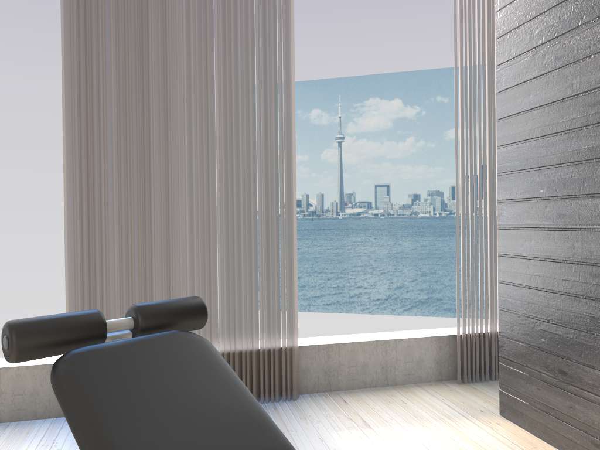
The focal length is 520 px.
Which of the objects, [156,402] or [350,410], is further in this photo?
[350,410]

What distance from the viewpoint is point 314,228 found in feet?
108

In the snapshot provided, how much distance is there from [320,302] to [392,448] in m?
31.0

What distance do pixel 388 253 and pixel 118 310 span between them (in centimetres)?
2980

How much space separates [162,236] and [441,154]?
97.8 feet

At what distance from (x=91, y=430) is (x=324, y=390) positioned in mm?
2086

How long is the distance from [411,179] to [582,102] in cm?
2985

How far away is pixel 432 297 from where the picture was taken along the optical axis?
30902 mm

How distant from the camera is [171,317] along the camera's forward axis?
1190 millimetres

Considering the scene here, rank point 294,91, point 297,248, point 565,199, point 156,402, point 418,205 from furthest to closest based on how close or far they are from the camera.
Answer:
point 297,248 → point 418,205 → point 294,91 → point 565,199 → point 156,402

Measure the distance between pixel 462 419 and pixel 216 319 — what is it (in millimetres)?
1269

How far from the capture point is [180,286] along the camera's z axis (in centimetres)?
255

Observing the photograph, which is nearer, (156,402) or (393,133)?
(156,402)

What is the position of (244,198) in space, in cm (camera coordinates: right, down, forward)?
(-29, -13, 265)

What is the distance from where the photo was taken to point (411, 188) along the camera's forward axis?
31.2 m

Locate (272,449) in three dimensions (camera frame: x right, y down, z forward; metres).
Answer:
(-0.05, 0.41, 0.95)

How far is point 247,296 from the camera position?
263 cm

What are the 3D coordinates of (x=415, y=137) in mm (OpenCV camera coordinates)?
(6918, -5236, 31061)

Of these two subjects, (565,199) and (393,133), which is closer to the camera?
(565,199)

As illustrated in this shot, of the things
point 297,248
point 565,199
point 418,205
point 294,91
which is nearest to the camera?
point 565,199

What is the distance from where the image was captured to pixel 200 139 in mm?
2587

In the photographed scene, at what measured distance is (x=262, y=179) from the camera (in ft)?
8.82

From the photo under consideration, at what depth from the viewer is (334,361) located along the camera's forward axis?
282 cm
